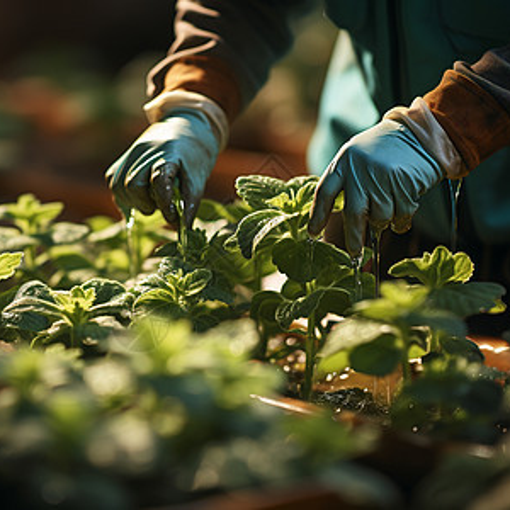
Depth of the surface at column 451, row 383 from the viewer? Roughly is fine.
Looks like 1.1 m.
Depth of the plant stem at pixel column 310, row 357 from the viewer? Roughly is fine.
Looks like 1.3 m.
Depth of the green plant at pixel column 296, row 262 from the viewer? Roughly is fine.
Looks like 1.3 m.
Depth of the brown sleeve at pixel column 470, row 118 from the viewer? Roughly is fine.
Looks like 1.3 m.
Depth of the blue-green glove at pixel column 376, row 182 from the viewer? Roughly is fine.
Looks like 1.3 m.
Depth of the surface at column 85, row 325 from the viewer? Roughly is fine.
Looks like 1.2 m.
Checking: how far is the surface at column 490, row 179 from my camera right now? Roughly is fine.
That's 1.6 m.
